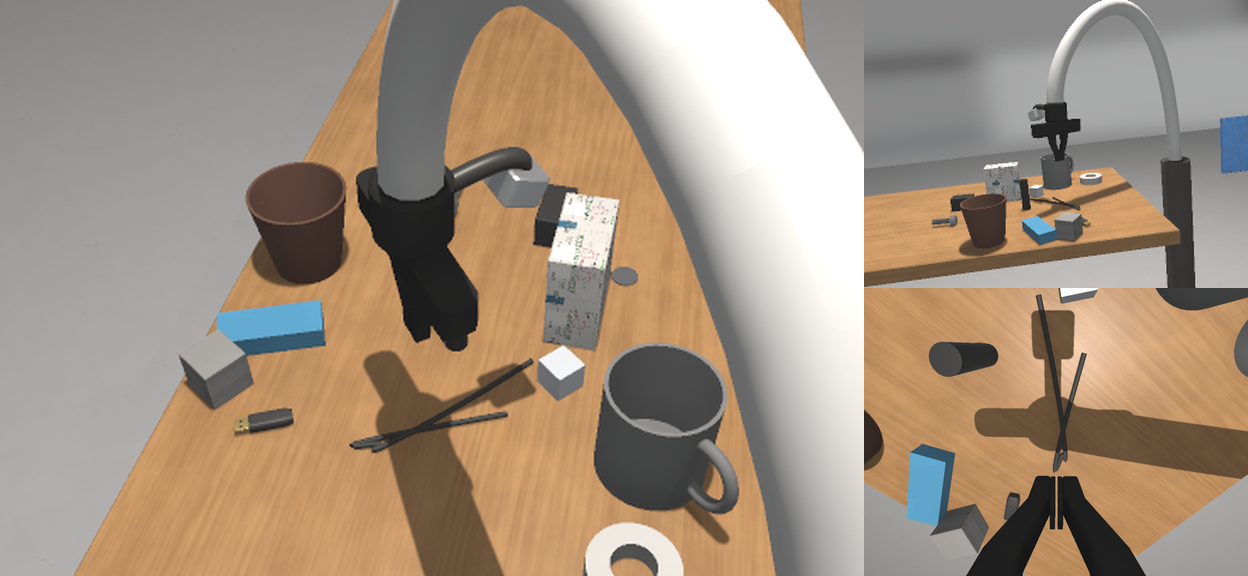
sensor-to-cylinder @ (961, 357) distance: 5.1 in.
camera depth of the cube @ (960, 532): 9.0 in.
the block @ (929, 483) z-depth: 9.1 in.
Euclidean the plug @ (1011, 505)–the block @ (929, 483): 3.5 in.
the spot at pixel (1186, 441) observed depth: 8.7 in.
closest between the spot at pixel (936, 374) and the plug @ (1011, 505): The spot at pixel (936, 374).
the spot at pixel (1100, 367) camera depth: 7.8 in.
